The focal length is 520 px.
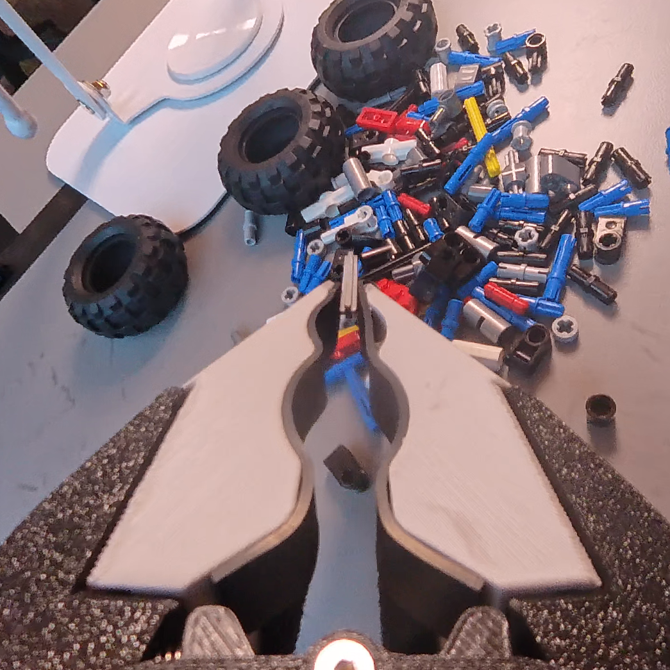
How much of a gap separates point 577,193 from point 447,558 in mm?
142

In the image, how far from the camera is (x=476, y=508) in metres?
0.07

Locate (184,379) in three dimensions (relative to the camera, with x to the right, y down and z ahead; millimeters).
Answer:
(-61, 18, 213)

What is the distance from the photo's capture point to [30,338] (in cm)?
26.9

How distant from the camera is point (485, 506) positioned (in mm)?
73

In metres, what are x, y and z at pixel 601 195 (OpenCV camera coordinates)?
(0.086, -0.045, 0.163)

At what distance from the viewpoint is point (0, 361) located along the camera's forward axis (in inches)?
10.64

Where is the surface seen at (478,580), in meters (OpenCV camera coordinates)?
(0.018, 0.031, 0.064)

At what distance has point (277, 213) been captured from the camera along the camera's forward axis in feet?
0.73

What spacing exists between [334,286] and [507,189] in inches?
3.45

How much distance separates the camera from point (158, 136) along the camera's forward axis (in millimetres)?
291

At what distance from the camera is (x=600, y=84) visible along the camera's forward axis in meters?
0.19

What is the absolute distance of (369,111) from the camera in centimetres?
21.9

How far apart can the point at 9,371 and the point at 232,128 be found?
163 mm

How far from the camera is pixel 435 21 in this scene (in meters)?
0.22
